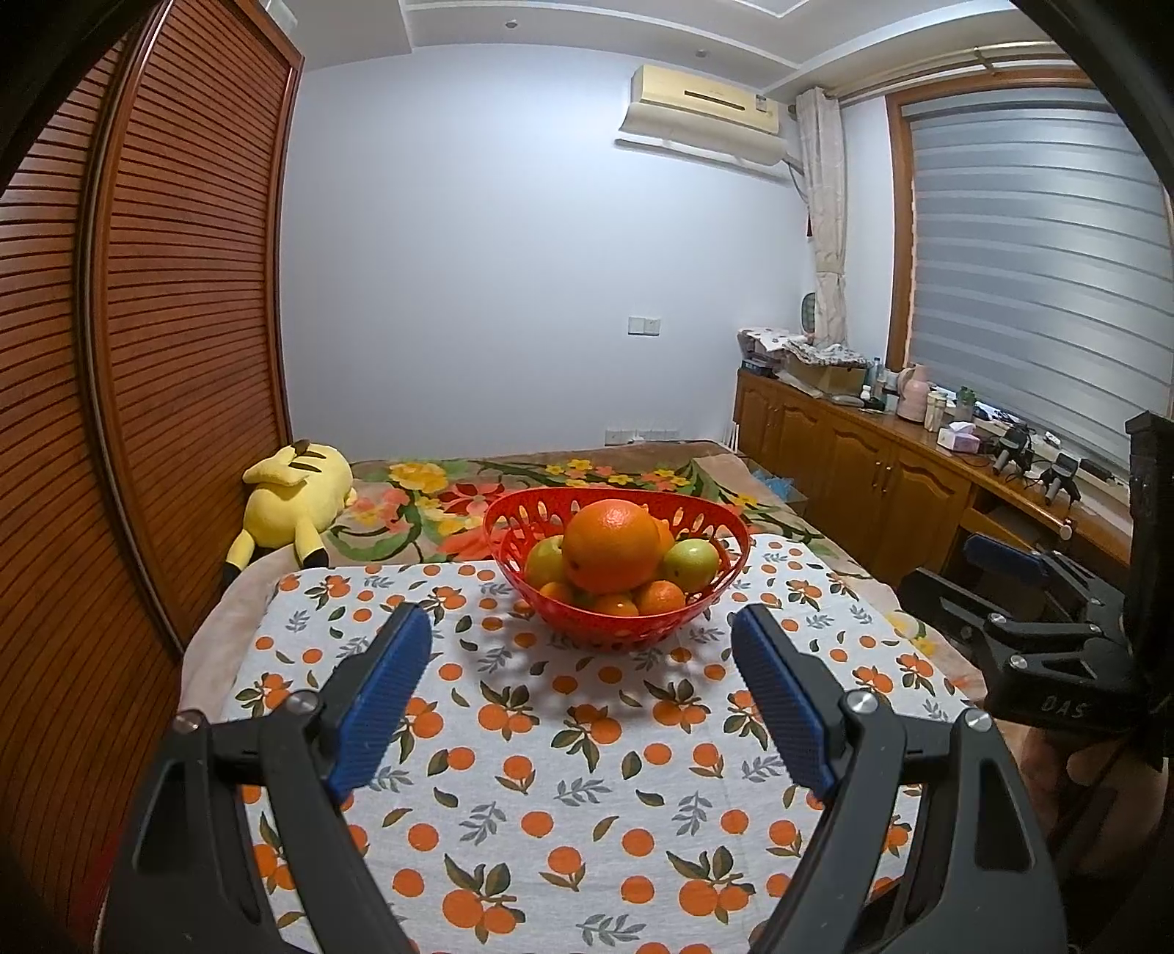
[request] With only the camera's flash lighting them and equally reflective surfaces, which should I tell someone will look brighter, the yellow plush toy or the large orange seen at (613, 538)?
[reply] The large orange.
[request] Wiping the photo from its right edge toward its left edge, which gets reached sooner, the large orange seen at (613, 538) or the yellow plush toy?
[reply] The large orange.
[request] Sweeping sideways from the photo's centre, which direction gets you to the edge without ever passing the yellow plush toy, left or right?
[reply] Right.
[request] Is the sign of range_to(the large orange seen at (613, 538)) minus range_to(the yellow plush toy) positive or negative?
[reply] Negative.
